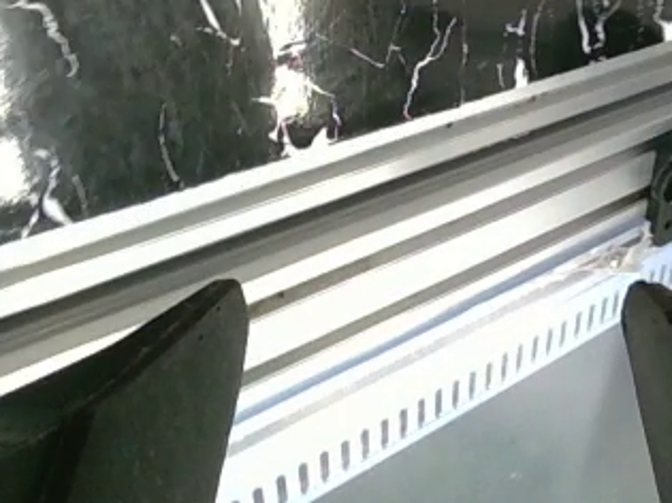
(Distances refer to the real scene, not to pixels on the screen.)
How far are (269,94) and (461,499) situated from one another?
27.9 cm

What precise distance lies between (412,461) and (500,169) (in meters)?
0.155

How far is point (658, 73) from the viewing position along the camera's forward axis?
0.401 meters

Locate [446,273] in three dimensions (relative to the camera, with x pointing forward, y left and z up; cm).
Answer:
(37.2, -5.0, -1.0)

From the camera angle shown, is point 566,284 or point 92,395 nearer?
point 92,395

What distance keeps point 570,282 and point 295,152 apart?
200mm

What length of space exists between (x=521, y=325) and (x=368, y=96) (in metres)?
0.173

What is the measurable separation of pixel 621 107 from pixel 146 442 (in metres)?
0.347

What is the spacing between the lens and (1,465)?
2.94 inches

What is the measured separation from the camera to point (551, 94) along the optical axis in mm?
362

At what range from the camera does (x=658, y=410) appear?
0.126m

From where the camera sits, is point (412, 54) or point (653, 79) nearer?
point (412, 54)

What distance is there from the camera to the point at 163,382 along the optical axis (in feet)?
0.359

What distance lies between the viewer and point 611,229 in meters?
0.435

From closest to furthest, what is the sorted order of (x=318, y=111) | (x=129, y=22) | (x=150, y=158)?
(x=129, y=22) < (x=150, y=158) < (x=318, y=111)

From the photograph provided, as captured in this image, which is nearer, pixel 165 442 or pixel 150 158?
pixel 165 442

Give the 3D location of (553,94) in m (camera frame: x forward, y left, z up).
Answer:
(0.363, -0.098, 0.071)

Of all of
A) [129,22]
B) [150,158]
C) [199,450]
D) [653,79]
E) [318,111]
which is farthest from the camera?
[653,79]

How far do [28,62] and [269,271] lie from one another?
0.115 meters

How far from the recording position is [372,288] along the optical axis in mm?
349

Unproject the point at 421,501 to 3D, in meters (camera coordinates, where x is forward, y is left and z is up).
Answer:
(0.439, -0.045, -0.130)

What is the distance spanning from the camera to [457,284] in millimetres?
380

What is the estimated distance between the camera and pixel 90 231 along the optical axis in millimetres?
267
